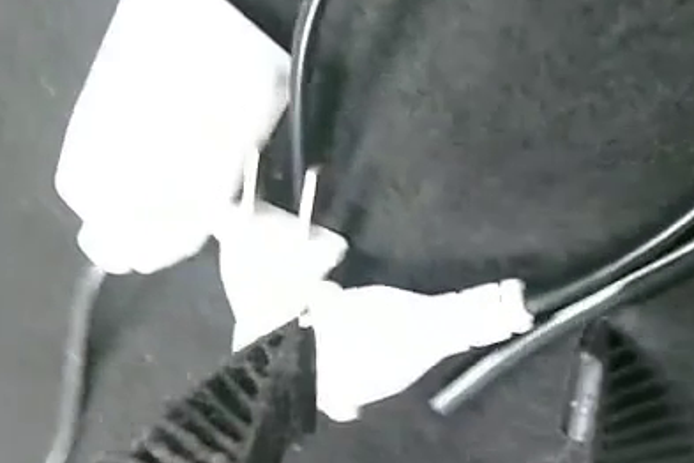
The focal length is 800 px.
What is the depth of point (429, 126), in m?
0.142
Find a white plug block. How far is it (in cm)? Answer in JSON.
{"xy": [182, 98], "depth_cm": 14.5}
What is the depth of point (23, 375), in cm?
21.5
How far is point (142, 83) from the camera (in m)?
0.147
